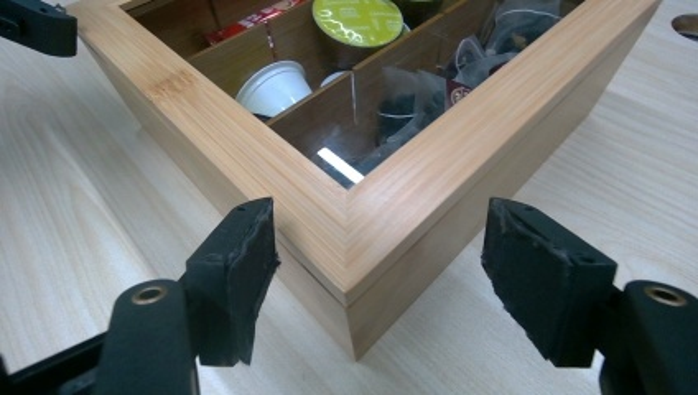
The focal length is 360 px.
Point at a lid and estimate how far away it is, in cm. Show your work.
Pixel: (362, 22)
Edges: (316, 23), (402, 23)
Apparent span = 402 - 316 = 86 px
True span: about 5.1 cm
Depth = focal length * true span / apparent span = 360 * 5.1 / 86 = 21.3 cm
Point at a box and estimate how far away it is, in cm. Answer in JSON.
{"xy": [371, 236], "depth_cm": 10.2}
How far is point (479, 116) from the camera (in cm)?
12.9
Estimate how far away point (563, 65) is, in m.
0.144
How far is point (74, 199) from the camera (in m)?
0.228
